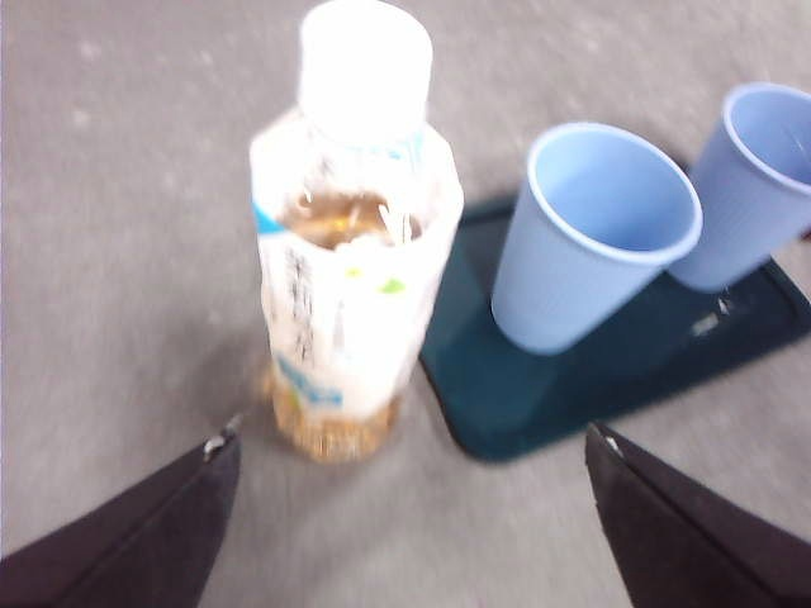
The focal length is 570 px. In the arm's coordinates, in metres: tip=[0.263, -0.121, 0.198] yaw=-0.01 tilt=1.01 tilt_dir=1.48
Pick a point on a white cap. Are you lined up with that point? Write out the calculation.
White cap: pixel (368, 51)
Going straight down, the gripper lands at: (372, 601)
Offset right in the image ≈ -0.016 m
Offset up in the image ≈ 0.079 m
Image right, in the arm's axes = (cos(yaw), sin(yaw)) = (cos(-0.01), sin(-0.01)) = (1.000, -0.010)
Image up, in the arm's axes = (-sin(yaw), cos(yaw)) = (0.010, 1.000)
Move = offset right * image right + offset up * image up = -0.016 * (1.000, -0.010) + 0.079 * (0.010, 1.000) = (-0.015, 0.079) m
Target = tip + move = (0.263, -0.121) + (-0.015, 0.079) = (0.248, -0.042) m
Length of the move = sqrt((-0.015)^2 + 0.079^2) = 0.080 m
Lined up (within 0.02 m)? 0.080 >= 0.02, so no
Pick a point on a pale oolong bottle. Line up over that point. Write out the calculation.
Pale oolong bottle: pixel (356, 186)
Going straight down, the gripper lands at: (372, 601)
Offset right in the image ≈ -0.017 m
Offset up in the image ≈ 0.066 m
Image right, in the arm's axes = (cos(yaw), sin(yaw)) = (cos(-0.01), sin(-0.01)) = (1.000, -0.010)
Image up, in the arm's axes = (-sin(yaw), cos(yaw)) = (0.010, 1.000)
Move = offset right * image right + offset up * image up = -0.017 * (1.000, -0.010) + 0.066 * (0.010, 1.000) = (-0.016, 0.066) m
Target = tip + move = (0.263, -0.121) + (-0.016, 0.066) = (0.247, -0.055) m
Length of the move = sqrt((-0.016)^2 + 0.066^2) = 0.068 m
Lined up to begin with (within 0.02 m)? 0.068 >= 0.02, so no
